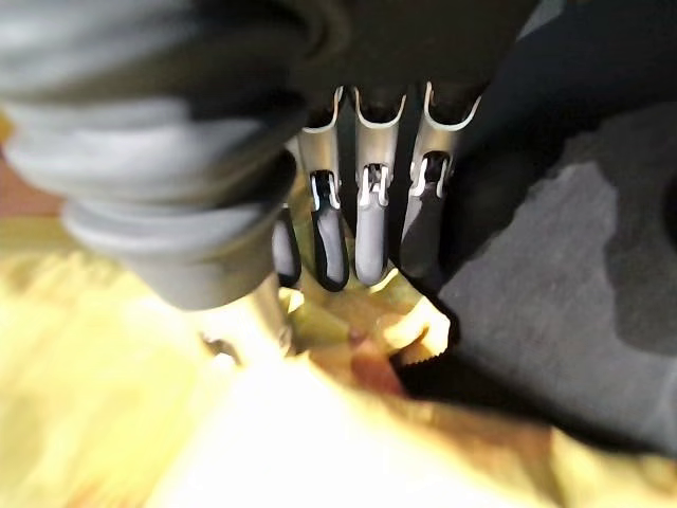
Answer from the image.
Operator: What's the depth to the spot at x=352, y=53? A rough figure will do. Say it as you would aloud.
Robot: sixty-four millimetres
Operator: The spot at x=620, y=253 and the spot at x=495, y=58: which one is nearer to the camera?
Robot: the spot at x=495, y=58
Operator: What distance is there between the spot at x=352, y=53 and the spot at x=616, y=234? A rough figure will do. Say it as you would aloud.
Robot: one hundred twenty-five millimetres
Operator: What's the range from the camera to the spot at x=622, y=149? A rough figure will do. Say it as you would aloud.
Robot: one hundred thirty-two millimetres
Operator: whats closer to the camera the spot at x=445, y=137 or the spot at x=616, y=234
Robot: the spot at x=445, y=137
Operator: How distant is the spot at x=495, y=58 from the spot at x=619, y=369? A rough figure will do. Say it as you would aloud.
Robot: one hundred ten millimetres
